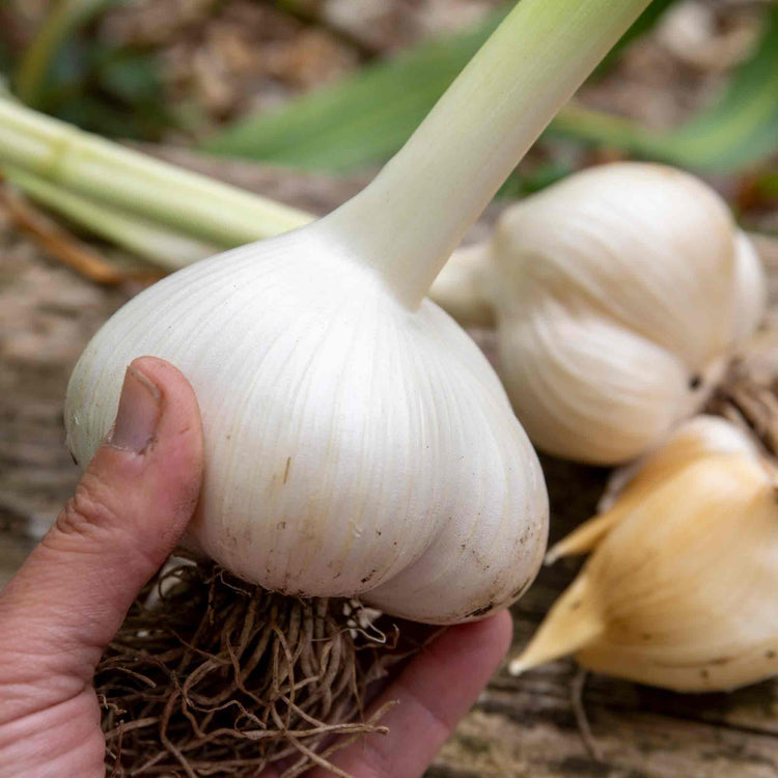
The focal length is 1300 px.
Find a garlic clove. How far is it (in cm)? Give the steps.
Position in the image: (656, 473)
Edge pixels: (546, 554), (732, 425)
Size in the image = sqrt((732 - 546)**2 + (554 - 425)**2) = 226 px
Physical size ~ 5.3 cm
Depth = focal length * physical size / size in the image = 1300 * 5.3 / 226 = 30.5 cm
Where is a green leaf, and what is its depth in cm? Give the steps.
Position in the image: (357, 110)
Edge pixels: (205, 149), (504, 15)
Size in the image = sqrt((504 - 205)**2 + (149 - 15)**2) = 328 px
Physical size ~ 11.1 cm
Depth = focal length * physical size / size in the image = 1300 * 11.1 / 328 = 44.0 cm
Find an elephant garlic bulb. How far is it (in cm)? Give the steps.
Position in the image: (612, 306)
Edge pixels: (516, 412), (715, 194)
Size in the image = sqrt((715 - 516)**2 + (412 - 194)**2) = 295 px
Physical size ~ 6.9 cm
Depth = focal length * physical size / size in the image = 1300 * 6.9 / 295 = 30.4 cm
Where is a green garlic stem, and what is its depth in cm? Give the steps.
Position in the image: (115, 224)
Edge pixels: (3, 174), (211, 255)
Size in the image = sqrt((211 - 3)**2 + (255 - 174)**2) = 223 px
Physical size ~ 6.4 cm
Depth = focal length * physical size / size in the image = 1300 * 6.4 / 223 = 37.3 cm
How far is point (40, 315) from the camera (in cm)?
36.6
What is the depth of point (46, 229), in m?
0.392
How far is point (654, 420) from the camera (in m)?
0.307
